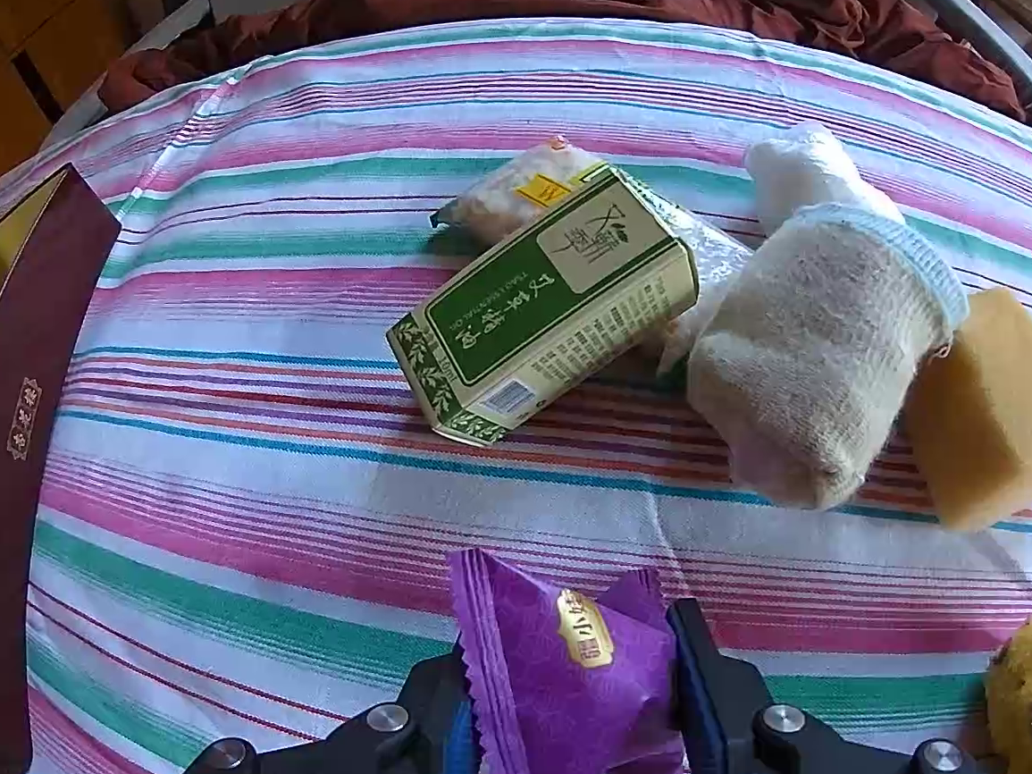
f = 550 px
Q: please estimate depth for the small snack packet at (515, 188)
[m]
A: 0.165 metres
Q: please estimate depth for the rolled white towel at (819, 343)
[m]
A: 0.112 metres
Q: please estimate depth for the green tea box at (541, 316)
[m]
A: 0.121 metres
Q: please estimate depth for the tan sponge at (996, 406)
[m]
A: 0.114 metres
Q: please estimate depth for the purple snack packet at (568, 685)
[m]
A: 0.090 metres
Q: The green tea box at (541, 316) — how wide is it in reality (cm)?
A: 4.0 centimetres
